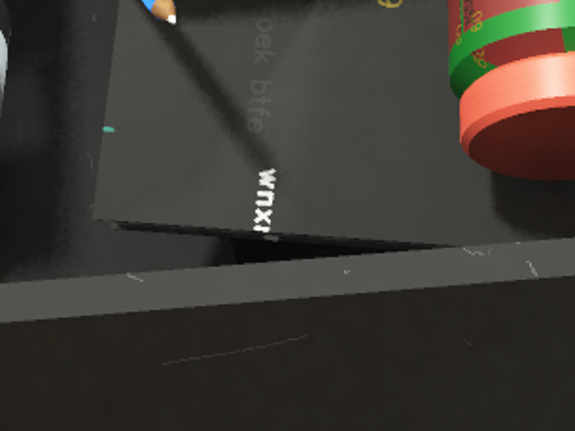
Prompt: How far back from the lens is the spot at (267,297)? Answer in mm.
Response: 271 millimetres from the camera.

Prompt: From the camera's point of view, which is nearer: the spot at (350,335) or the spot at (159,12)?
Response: Pretty sure it's the spot at (350,335).

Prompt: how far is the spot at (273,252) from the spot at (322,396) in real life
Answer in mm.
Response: It comes to 164 millimetres.

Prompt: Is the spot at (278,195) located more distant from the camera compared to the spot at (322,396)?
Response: yes

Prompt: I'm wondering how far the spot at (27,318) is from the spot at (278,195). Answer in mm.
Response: Estimated: 128 millimetres.

